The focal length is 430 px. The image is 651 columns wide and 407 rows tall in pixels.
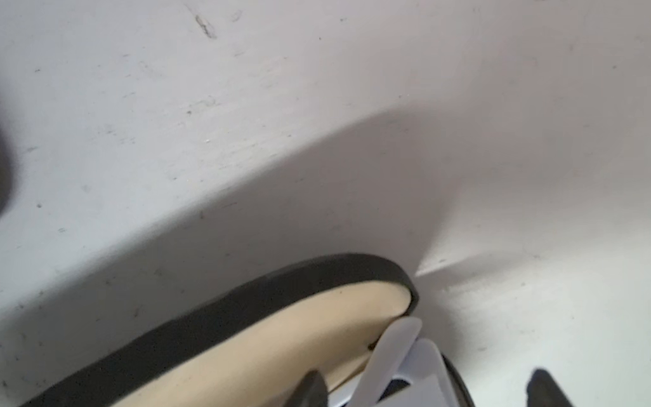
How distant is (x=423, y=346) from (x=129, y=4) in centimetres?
13.4

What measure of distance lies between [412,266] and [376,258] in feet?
0.044

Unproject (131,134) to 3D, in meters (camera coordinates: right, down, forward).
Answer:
(-0.061, -0.022, 0.155)

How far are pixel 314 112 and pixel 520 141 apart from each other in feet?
0.222

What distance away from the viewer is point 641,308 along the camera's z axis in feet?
0.437

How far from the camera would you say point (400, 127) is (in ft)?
0.443

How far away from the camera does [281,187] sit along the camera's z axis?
0.149 m

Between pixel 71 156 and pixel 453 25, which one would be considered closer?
pixel 453 25

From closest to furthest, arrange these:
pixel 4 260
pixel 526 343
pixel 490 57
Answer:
pixel 490 57 < pixel 526 343 < pixel 4 260

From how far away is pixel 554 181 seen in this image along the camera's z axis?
12.8cm

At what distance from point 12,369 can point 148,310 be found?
5.6 cm

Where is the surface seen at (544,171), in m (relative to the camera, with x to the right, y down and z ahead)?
(0.072, -0.009, 0.128)

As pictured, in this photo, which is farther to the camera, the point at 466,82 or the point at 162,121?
the point at 162,121

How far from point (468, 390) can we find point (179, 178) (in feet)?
0.402

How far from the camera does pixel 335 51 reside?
0.436ft

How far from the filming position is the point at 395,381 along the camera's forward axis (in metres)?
0.135

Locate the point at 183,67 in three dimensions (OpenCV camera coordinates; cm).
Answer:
(-4.3, -4.1, 14.5)

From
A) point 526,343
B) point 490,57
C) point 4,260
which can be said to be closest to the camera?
point 490,57

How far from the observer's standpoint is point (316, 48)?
13.4 centimetres

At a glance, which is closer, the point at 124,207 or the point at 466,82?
the point at 466,82

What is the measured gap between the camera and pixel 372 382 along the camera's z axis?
0.133 meters

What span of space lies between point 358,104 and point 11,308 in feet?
0.461

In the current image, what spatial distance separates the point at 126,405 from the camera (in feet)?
0.459
